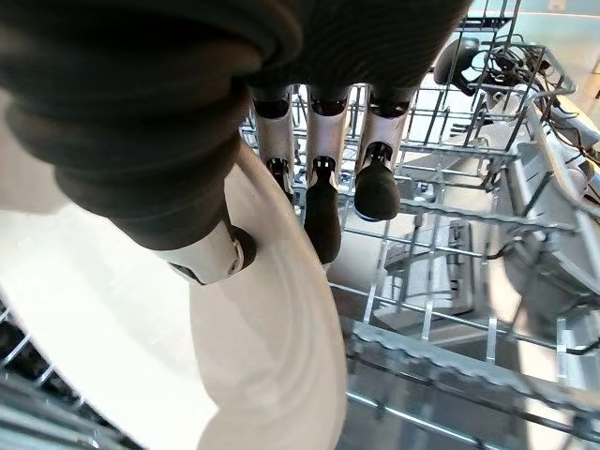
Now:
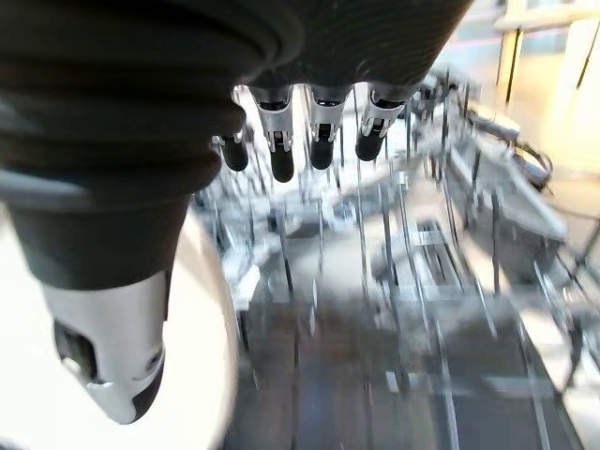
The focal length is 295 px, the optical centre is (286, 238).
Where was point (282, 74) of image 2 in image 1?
on the gripper
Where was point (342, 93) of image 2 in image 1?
on the gripper
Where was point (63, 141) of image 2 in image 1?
on the gripper
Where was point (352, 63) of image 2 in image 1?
on the gripper
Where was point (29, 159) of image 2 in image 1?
on the gripper
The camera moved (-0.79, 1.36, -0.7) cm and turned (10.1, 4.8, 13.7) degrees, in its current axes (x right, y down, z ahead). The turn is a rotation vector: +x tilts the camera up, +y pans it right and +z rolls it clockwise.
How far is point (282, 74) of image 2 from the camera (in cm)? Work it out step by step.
Match in image 1: it moves with the camera, so can't triangulate
Estimated depth ≈ 8.7 cm
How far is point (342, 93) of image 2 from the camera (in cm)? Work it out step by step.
Match in image 1: it moves with the camera, so can't triangulate
Estimated depth ≈ 13.6 cm
